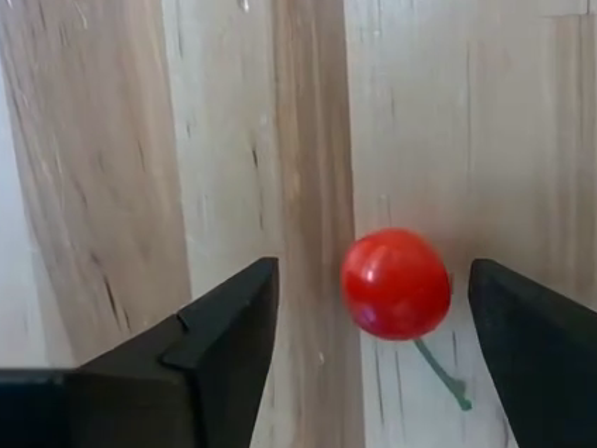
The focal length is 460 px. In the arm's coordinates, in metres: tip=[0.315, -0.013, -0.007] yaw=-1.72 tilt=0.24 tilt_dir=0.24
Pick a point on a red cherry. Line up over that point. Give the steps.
Red cherry: pixel (396, 283)
Spot straight below the gripper: (385, 282)
Offset right in the picture ≈ 0.003 m
Offset up in the picture ≈ 0.003 m
Picture right, in the arm's axes = (cos(yaw), sin(yaw)) = (cos(-1.72), sin(-1.72)) = (-0.149, -0.989)
Picture up, in the arm's axes = (-sin(yaw), cos(yaw)) = (0.989, -0.149)
Move = offset right × picture right + offset up × picture up = 0.003 × (-0.149, -0.989) + 0.003 × (0.989, -0.149) = (0.003, -0.003) m
New position = tip + move = (0.315, -0.013) + (0.003, -0.003) = (0.318, -0.016) m
Length of the move = √(0.003² + (-0.003)²) = 0.004 m
Lined up before the move (within 0.02 m)? 0.004 < 0.02, so yes
